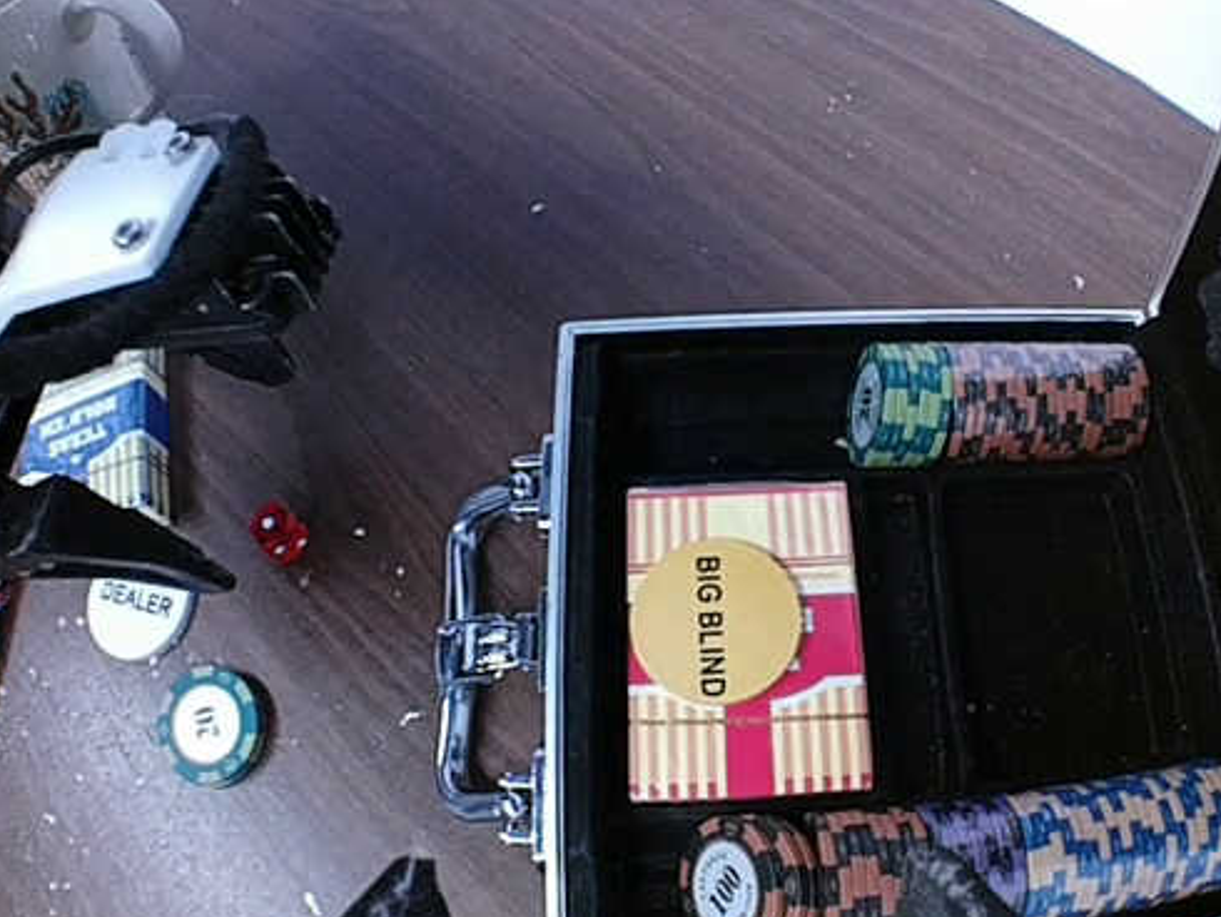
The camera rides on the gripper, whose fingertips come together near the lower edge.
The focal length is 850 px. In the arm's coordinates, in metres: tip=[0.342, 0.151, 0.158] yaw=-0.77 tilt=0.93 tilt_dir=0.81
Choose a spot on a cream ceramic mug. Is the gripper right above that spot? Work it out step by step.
Cream ceramic mug: at (41, 48)
Going straight down, the gripper lands at: (682, 891)
Offset right in the image ≈ -0.250 m
Offset up in the image ≈ 0.268 m
Image right, in the arm's axes = (cos(yaw), sin(yaw)) = (cos(-0.77), sin(-0.77)) = (0.718, -0.696)
Image up, in the arm's axes = (-sin(yaw), cos(yaw)) = (0.696, 0.718)
Move = offset right × image right + offset up × image up = -0.250 × (0.718, -0.696) + 0.268 × (0.696, 0.718) = (0.007, 0.366) m
New position = tip + move = (0.342, 0.151) + (0.007, 0.366) = (0.349, 0.517) m
Length of the move = √(0.007² + 0.366²) = 0.366 m
Lined up (within 0.02 m)? 0.366 ≥ 0.02, so no
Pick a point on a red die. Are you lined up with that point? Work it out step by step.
Red die: at (280, 529)
Going straight down, the gripper lands at: (682, 891)
Offset right in the image ≈ -0.132 m
Offset up in the image ≈ 0.109 m
Image right, in the arm's axes = (cos(yaw), sin(yaw)) = (cos(-0.77), sin(-0.77)) = (0.718, -0.696)
Image up, in the arm's axes = (-sin(yaw), cos(yaw)) = (0.696, 0.718)
Move = offset right × image right + offset up × image up = -0.132 × (0.718, -0.696) + 0.109 × (0.696, 0.718) = (-0.019, 0.170) m
New position = tip + move = (0.342, 0.151) + (-0.019, 0.170) = (0.323, 0.321) m
Length of the move = √((-0.019)² + 0.170²) = 0.171 m
Lined up (within 0.02 m)? 0.171 ≥ 0.02, so no
